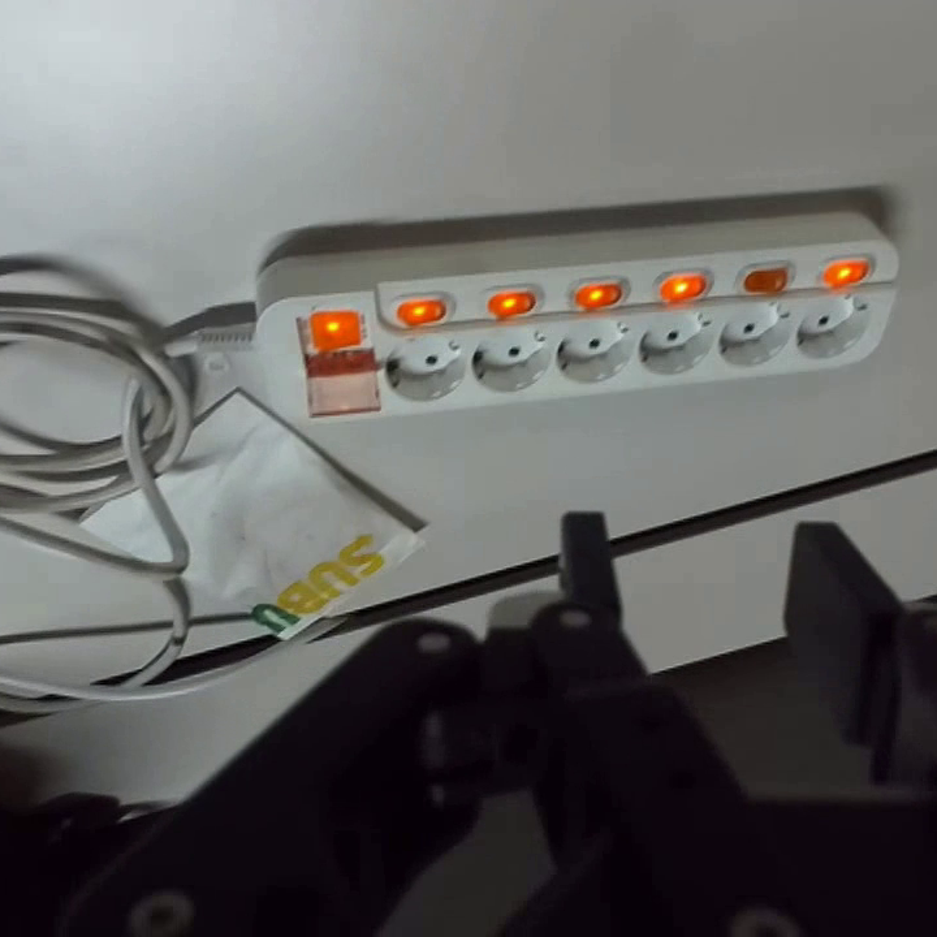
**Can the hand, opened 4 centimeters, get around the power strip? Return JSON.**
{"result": false}

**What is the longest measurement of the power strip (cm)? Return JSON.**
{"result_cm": 31.7}

